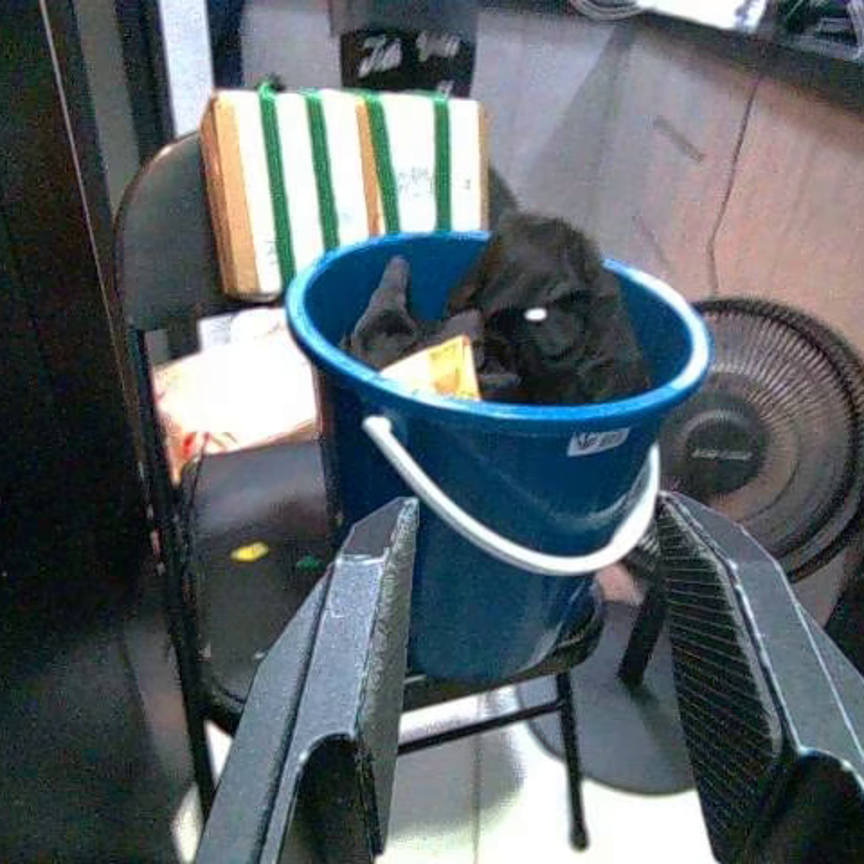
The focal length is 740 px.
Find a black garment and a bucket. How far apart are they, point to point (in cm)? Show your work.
Black garment: pixel (542, 292), depth ≈ 59.1 cm
Bucket: pixel (539, 494), depth ≈ 45.7 cm
Difference in the image plane ≈ 15.1 cm
Depth difference = 59.1 - 45.7 = 13.4 cm
Distance = √(difference in the image plane² + depth difference²) = √(15.1² + 13.4²) = 20.2 cm
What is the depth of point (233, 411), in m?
1.19
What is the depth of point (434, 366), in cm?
57.0
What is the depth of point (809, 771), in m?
0.07
